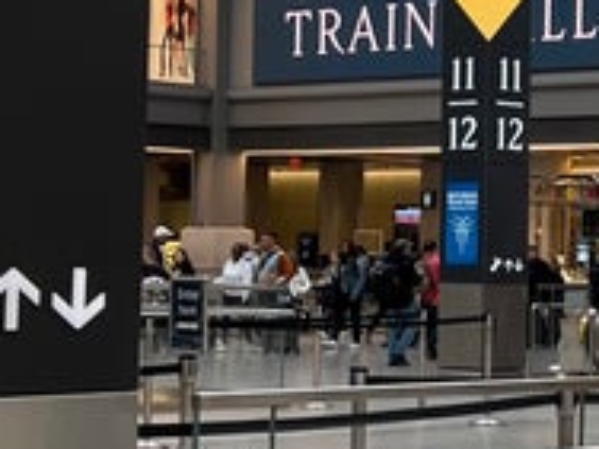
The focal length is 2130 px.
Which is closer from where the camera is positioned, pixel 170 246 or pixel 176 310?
pixel 176 310

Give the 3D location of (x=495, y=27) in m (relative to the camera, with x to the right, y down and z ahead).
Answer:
(1.88, -1.91, 20.47)

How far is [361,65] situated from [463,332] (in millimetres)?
19502

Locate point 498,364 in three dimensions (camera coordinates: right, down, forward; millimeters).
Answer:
(1862, 1319, 19970)

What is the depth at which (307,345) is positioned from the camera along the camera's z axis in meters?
21.0

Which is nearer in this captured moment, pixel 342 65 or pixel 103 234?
pixel 103 234

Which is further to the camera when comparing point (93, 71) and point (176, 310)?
point (176, 310)

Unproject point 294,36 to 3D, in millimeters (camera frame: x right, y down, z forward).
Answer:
(-83, -3587, 40977)

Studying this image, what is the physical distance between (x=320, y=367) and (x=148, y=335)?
1590 mm

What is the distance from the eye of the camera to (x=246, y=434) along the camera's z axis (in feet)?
23.9

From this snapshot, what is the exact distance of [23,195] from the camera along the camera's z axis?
478cm

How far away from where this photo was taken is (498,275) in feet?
66.3

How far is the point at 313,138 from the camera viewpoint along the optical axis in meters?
40.6

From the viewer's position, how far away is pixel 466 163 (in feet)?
67.0

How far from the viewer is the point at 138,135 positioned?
499 cm

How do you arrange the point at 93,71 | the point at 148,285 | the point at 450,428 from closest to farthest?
the point at 93,71, the point at 450,428, the point at 148,285

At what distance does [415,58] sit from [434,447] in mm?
29688

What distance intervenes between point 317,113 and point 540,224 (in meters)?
4.83

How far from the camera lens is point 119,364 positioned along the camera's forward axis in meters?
5.02

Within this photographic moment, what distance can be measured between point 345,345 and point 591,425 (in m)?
15.5

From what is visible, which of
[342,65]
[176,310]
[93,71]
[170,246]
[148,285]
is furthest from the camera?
[342,65]

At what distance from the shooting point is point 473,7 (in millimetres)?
20541

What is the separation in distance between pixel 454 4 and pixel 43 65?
15986 millimetres
